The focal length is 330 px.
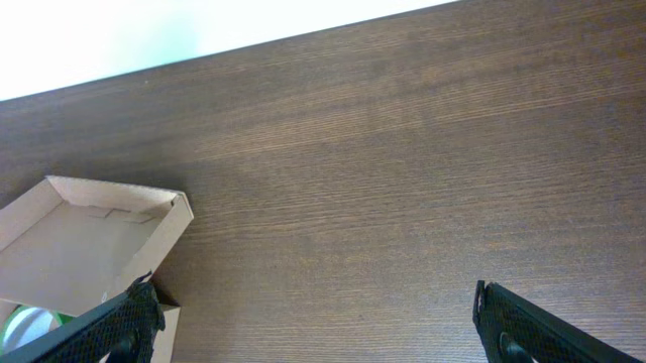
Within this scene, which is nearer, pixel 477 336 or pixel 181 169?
pixel 477 336

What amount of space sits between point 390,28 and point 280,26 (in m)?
0.135

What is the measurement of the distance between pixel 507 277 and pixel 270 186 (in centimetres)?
26.8

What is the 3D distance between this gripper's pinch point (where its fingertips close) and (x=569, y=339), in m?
0.058

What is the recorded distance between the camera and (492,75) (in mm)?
360

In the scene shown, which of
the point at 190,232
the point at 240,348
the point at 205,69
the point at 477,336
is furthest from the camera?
the point at 205,69

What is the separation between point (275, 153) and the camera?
39.5 centimetres

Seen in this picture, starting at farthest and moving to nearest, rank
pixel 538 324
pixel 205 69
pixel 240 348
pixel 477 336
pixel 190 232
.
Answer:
pixel 205 69
pixel 190 232
pixel 240 348
pixel 477 336
pixel 538 324

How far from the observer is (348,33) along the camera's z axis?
406 millimetres

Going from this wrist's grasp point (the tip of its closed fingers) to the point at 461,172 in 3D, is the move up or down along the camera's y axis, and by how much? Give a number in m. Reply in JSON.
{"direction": "up", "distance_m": 0.043}

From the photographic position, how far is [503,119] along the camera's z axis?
1.144 ft

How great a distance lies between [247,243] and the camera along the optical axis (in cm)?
38.0

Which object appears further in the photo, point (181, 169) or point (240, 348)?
point (181, 169)

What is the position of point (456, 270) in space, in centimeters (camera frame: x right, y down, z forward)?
(13.8, 9.1, 32.9)

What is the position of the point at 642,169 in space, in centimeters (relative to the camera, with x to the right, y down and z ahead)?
(31.1, -1.0, 31.3)

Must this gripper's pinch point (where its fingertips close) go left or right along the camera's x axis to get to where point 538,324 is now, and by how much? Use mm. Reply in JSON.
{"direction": "right", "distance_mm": 47}

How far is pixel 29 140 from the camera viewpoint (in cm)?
48.1

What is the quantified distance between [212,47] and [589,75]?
44.1cm

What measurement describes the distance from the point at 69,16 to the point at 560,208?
55.5 cm

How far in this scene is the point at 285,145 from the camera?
1.293 ft

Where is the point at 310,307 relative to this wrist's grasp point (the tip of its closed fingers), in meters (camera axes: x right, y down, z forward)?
(-0.010, 0.102, 0.257)

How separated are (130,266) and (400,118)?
315 mm

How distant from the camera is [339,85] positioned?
15.55 inches

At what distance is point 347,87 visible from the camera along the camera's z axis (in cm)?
39.2

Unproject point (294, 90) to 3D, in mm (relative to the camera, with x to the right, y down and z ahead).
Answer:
(-32, -112, 406)

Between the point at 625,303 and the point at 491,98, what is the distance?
0.229m

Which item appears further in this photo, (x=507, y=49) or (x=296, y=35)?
(x=296, y=35)
